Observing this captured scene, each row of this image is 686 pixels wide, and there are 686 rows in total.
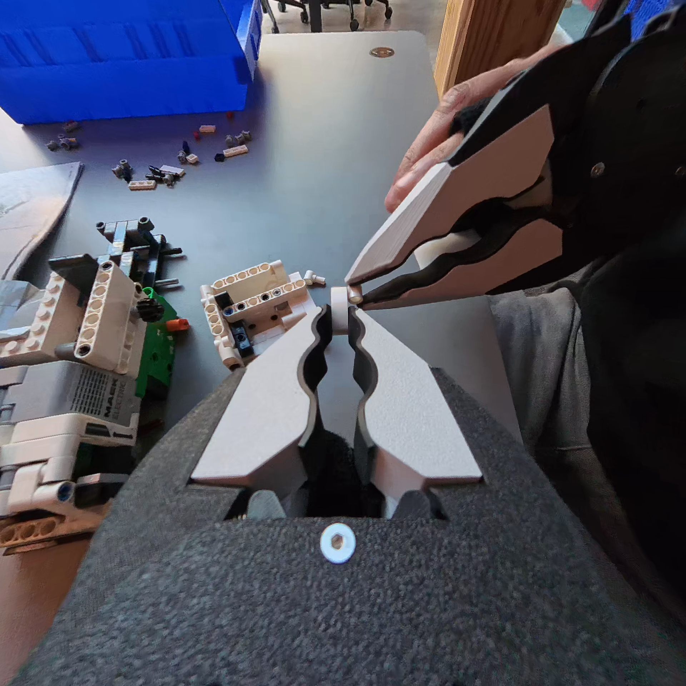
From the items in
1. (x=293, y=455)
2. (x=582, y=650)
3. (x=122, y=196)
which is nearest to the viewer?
(x=582, y=650)

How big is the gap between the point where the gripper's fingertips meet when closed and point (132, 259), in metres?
0.165

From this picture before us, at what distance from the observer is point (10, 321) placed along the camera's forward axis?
0.139 m

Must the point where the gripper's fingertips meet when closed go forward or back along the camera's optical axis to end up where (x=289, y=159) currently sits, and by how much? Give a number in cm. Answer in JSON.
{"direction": "forward", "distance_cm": 14.1}

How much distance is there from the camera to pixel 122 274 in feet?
0.498

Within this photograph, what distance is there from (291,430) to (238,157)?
12.74 inches

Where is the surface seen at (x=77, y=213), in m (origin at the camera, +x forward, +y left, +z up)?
(0.264, 0.243, 0.119)

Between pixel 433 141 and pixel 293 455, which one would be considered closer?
pixel 293 455

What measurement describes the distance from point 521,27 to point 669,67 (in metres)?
0.672

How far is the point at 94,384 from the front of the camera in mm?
129

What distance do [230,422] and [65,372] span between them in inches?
3.81

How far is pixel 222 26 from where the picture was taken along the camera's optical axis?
0.891ft

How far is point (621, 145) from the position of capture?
0.382ft

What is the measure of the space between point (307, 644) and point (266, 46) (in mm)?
625

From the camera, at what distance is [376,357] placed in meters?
0.101

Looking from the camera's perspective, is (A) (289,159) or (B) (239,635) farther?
(A) (289,159)

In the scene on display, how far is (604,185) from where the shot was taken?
0.123 m

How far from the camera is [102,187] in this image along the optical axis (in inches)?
11.05

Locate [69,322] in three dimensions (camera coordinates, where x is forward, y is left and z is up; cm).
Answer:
(14.4, 13.7, 1.0)

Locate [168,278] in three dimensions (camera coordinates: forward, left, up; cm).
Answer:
(22.5, 13.7, 5.0)

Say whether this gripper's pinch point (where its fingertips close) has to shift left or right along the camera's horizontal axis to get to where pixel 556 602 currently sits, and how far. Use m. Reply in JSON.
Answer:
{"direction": "right", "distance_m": 0.032}

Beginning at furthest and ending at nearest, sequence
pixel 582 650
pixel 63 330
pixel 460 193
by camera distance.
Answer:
pixel 63 330, pixel 460 193, pixel 582 650

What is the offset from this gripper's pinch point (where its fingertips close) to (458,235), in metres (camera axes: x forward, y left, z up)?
(0.014, -0.067, 0.048)

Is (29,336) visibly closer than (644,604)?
Yes

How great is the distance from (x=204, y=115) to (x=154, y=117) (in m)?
0.058

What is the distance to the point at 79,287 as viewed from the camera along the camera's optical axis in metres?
0.151

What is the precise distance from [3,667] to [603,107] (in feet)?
1.105
